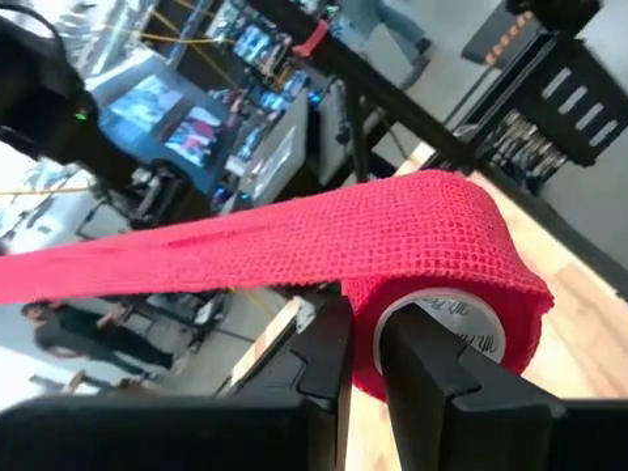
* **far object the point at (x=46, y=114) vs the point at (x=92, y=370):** point at (x=92, y=370)
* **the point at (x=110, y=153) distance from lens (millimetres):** 467
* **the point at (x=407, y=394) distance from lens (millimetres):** 85
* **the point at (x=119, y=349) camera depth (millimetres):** 4087
